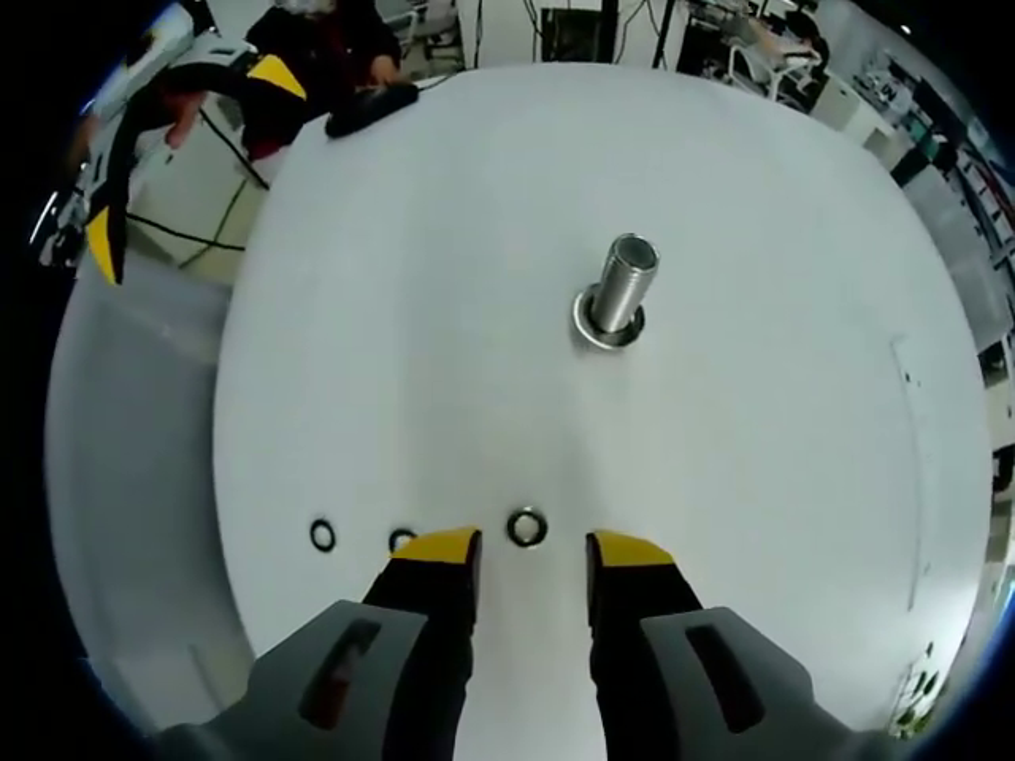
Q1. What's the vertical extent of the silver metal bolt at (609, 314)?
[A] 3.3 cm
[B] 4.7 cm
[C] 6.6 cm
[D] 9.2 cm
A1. [C] 6.6 cm

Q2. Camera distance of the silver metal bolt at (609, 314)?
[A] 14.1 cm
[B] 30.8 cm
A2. [A] 14.1 cm

